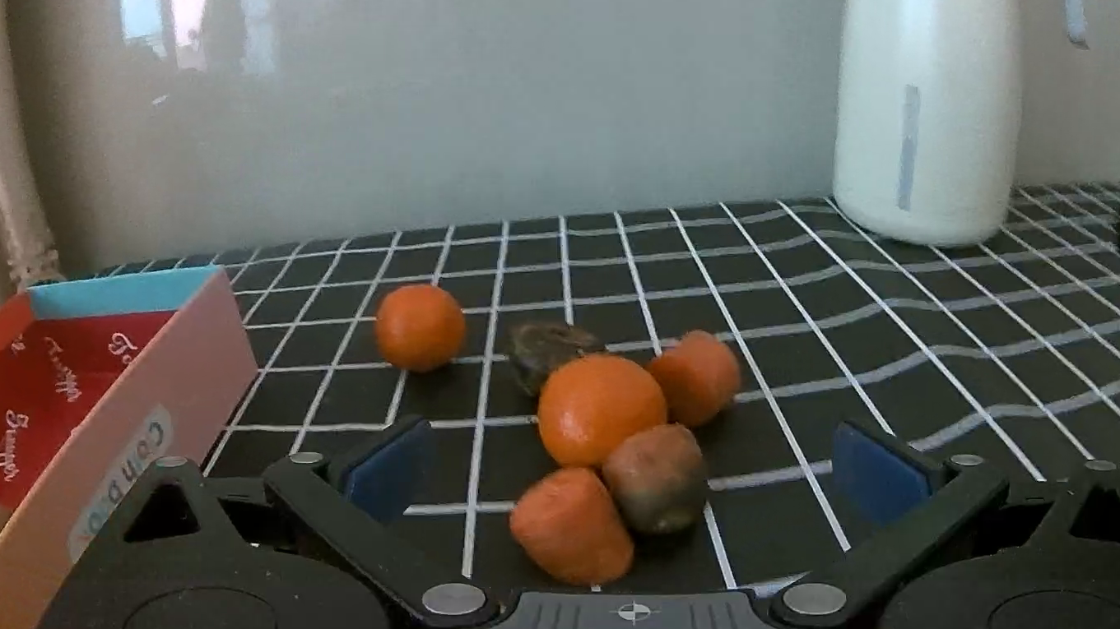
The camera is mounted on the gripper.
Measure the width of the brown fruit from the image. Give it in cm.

3cm.

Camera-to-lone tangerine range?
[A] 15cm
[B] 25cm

[B]

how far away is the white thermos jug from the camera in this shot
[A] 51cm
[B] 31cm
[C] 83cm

[B]

